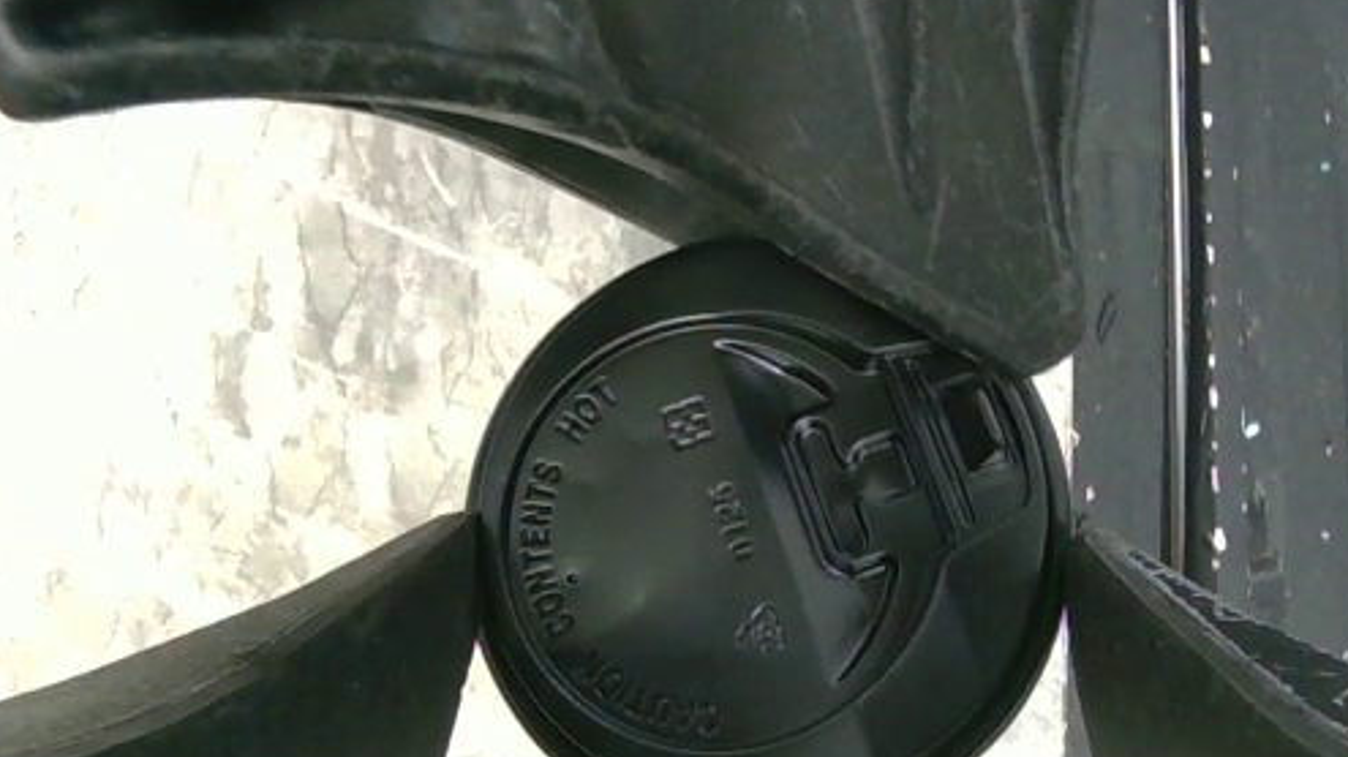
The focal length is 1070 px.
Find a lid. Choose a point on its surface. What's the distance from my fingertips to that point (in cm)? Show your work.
Where the fingertips would meet: at (773, 553), depth ≈ 14.9 cm
Lid: at (774, 521), depth ≈ 14.3 cm
Forward = object depth − fingertip depth = 14.3 − 14.9 = -0.6 cm
Right of the fingertips ≈ 0.0 cm
Down from the fingertips ≈ -0.5 cm
Distance = √(forward² + right² + down²) = √((-0.6)² + 0.0² + (-0.5)²) = 0.8 cm
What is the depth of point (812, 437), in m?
0.144
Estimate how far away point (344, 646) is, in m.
0.107
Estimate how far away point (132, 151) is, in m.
0.275
